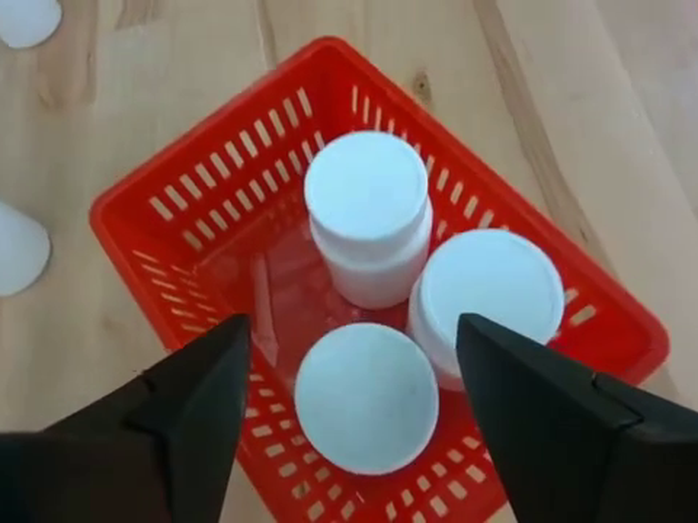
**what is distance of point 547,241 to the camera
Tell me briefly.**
Its depth is about 14.5 centimeters.

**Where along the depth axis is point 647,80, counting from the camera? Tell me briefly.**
22.2 centimeters or so.

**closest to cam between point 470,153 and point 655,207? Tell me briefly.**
That's point 470,153.

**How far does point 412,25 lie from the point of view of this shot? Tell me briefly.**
It's about 24.6 centimeters away.

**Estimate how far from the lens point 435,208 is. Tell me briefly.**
Approximately 18.3 centimeters.

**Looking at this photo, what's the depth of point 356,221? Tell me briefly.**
Roughly 13.1 centimeters.

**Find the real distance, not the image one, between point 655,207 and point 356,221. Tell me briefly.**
About 14.3 centimeters.

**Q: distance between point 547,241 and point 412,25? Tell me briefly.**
Around 15.6 centimeters, point to point.

